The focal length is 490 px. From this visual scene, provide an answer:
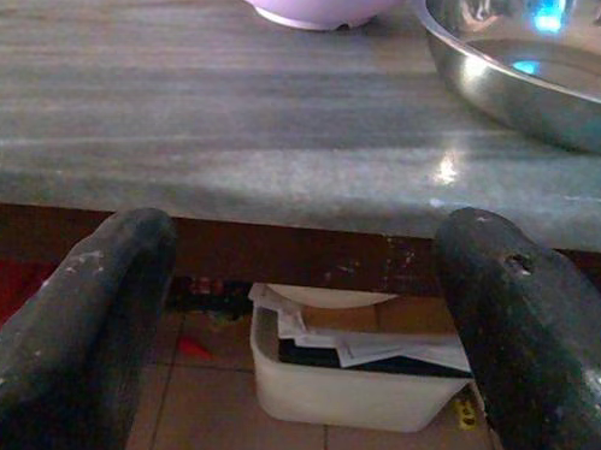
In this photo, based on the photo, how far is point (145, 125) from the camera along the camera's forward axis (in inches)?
6.94

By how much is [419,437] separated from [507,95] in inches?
29.76

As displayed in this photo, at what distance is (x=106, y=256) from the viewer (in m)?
0.07

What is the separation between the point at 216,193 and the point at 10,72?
0.11 m

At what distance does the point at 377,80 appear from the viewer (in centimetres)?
20.9

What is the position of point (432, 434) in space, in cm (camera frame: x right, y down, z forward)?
(21.2, 33.7, 80.6)

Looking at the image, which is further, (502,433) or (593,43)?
(593,43)

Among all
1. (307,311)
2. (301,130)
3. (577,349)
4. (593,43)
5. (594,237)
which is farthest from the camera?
(307,311)

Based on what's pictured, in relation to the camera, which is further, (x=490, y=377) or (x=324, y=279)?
(x=324, y=279)

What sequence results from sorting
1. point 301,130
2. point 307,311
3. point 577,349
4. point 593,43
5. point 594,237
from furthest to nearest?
point 307,311 → point 593,43 → point 301,130 → point 594,237 → point 577,349

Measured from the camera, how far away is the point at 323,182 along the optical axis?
0.540 ft

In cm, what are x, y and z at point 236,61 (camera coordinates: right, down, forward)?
(-2.8, -7.3, 21.4)

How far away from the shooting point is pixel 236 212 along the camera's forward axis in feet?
0.52

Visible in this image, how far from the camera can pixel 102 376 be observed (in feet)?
0.21

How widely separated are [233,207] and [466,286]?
0.295ft

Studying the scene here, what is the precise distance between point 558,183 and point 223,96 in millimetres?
126

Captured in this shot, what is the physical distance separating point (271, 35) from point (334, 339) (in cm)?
46.4

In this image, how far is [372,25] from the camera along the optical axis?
247mm

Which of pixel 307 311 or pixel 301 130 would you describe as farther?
pixel 307 311

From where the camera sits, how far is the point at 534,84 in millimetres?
153

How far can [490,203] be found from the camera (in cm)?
16.2

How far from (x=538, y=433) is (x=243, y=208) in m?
0.11

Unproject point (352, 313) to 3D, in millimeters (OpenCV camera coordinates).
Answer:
(67, 115, 645)
